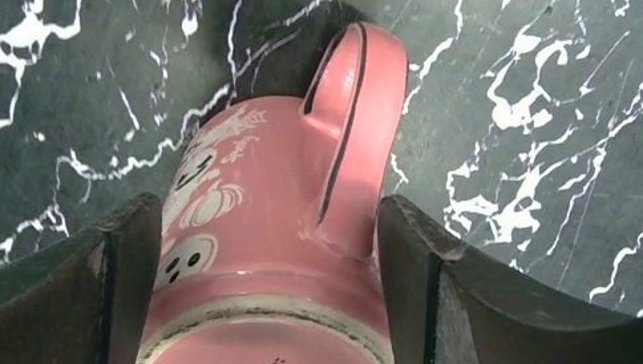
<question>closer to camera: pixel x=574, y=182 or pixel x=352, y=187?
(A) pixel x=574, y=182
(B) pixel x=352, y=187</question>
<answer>(B) pixel x=352, y=187</answer>
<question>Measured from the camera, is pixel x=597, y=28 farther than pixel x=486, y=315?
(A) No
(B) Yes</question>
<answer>(B) Yes</answer>
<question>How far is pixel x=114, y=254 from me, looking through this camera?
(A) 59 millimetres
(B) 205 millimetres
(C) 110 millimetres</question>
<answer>(C) 110 millimetres</answer>
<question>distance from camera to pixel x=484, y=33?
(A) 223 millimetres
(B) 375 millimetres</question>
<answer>(A) 223 millimetres</answer>
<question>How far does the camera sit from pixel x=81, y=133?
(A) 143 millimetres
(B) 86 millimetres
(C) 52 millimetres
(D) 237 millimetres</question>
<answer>(D) 237 millimetres</answer>
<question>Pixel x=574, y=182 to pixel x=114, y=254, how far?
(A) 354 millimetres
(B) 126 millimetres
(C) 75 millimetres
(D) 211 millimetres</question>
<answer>(D) 211 millimetres</answer>
